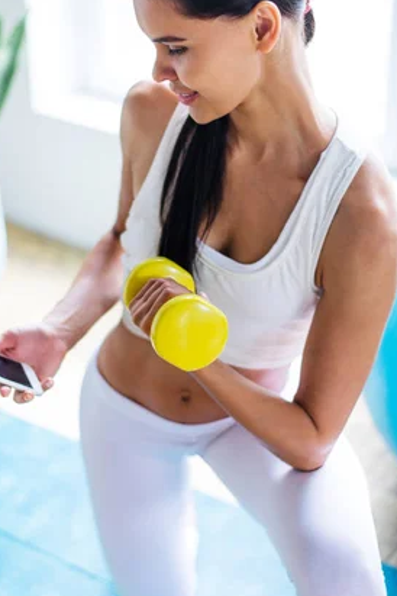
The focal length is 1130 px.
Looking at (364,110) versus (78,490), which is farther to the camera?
(364,110)

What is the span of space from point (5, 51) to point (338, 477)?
1.61 metres

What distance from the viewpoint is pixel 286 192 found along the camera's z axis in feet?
5.67

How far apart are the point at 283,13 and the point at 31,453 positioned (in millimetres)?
1409

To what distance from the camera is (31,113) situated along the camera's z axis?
3.44 m

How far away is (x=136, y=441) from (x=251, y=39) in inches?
29.5

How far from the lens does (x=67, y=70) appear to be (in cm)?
345

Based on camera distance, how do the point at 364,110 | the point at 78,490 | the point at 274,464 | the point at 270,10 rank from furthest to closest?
the point at 364,110 → the point at 78,490 → the point at 274,464 → the point at 270,10

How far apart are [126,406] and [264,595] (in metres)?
0.55

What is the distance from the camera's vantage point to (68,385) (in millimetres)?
2902

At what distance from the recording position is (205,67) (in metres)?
1.56

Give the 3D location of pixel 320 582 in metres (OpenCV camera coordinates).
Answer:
(0.18, 0.42, 1.71)

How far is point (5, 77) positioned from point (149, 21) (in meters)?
1.47

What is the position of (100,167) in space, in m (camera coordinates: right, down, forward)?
(-0.29, -0.39, 3.35)

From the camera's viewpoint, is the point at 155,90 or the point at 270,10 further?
the point at 155,90

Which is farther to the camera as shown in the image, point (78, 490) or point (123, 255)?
point (78, 490)

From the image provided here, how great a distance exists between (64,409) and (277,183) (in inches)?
49.4

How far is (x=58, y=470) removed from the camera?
8.48ft

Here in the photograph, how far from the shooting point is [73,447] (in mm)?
2672

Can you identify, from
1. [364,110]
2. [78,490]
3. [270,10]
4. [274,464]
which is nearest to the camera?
[270,10]

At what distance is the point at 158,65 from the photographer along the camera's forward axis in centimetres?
160

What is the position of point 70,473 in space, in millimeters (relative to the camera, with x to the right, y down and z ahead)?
(-291, 398, 2577)

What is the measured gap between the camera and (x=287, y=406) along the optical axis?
1704 millimetres
